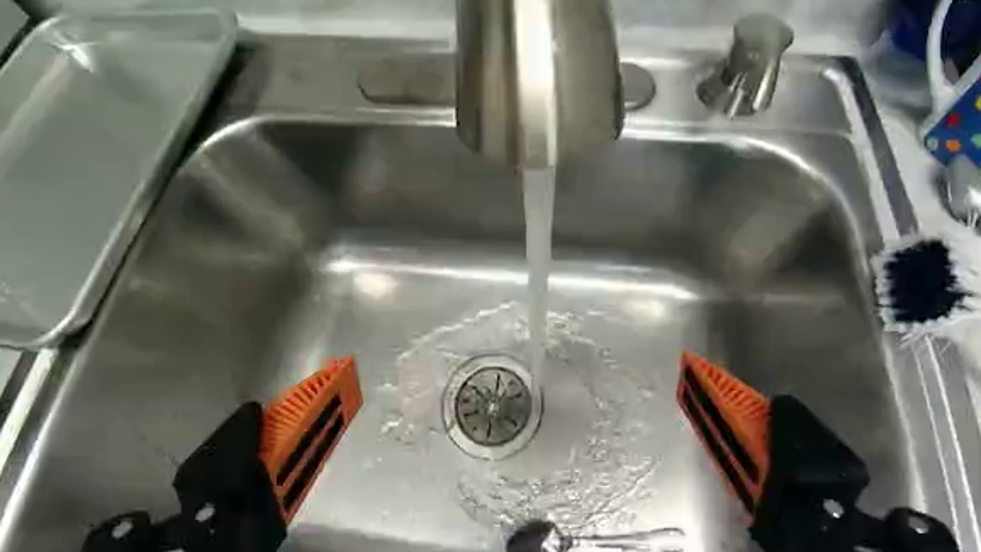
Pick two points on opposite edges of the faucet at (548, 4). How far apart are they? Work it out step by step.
Actual size ≈ 4.3 cm
Edge pixels: (457, 9), (608, 2)
Size in the image = √((608 - 457)² + (9 - 2)²) = 151 px
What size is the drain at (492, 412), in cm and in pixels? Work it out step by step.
Actual size ≈ 10.9 cm
Edge pixels: (492, 355), (492, 457)
Size in the image = 457 - 355 = 102 px
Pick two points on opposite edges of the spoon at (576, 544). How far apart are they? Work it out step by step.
Actual size ≈ 17.3 cm
Edge pixels: (506, 544), (684, 544)
Size in the image = 684 - 506 = 178 px
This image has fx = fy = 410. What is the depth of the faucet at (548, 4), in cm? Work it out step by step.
Depth = focal length × actual size / size in the image = 410 × 4.3 / 151 = 11.7 cm
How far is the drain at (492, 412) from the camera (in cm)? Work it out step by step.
Depth = focal length × actual size / size in the image = 410 × 10.9 / 102 = 43.8 cm
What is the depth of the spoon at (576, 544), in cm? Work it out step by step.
Depth = focal length × actual size / size in the image = 410 × 17.3 / 178 = 39.8 cm
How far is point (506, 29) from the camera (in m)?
0.11
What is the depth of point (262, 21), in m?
0.40
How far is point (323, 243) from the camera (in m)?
0.48
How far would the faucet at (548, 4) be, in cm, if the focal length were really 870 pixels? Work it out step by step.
Depth = focal length × actual size / size in the image = 870 × 4.3 / 151 = 24.8 cm
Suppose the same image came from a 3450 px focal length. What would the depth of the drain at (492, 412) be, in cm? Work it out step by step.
Depth = focal length × actual size / size in the image = 3450 × 10.9 / 102 = 368.7 cm
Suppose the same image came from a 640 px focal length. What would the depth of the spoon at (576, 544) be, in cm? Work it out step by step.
Depth = focal length × actual size / size in the image = 640 × 17.3 / 178 = 62.2 cm
